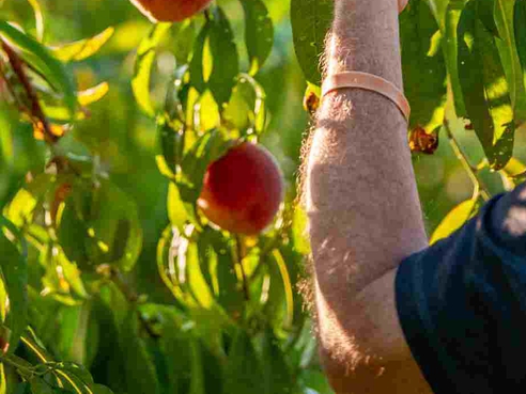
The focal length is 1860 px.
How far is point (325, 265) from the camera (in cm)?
115.9
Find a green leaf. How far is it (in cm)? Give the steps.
Position in the image: (484, 88)
Opposite edges: (467, 2), (501, 167)
Size in the image = sqrt((501 - 467)^2 + (167 - 2)^2) = 168 px
Physical size: about 12.6 cm
Distance from the camera = focal length * physical size / size in the image = 1860 * 12.6 / 168 = 139.5 cm
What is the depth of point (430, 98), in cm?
141.9
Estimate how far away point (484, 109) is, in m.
1.391
